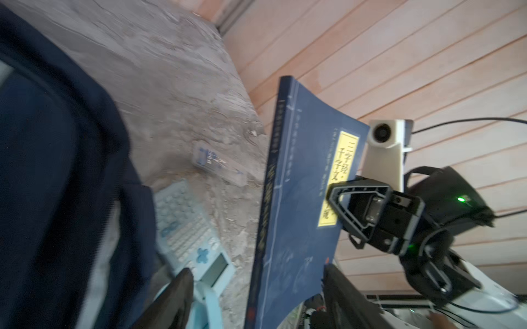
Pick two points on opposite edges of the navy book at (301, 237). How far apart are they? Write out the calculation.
True size ≈ 17.9 cm
Edges: (289, 312), (324, 103)
Size in pixels = √((324 - 289)² + (312 - 103)²) = 212 px
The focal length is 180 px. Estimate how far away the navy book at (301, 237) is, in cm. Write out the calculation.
Distance from the camera = focal length · true size / size in pixels = 180 · 17.9 / 212 = 15.2 cm
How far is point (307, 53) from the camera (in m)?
0.540
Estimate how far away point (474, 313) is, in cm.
22.9
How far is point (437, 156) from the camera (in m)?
0.495
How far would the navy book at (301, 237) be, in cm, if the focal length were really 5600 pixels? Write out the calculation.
Distance from the camera = focal length · true size / size in pixels = 5600 · 17.9 / 212 = 472.8 cm
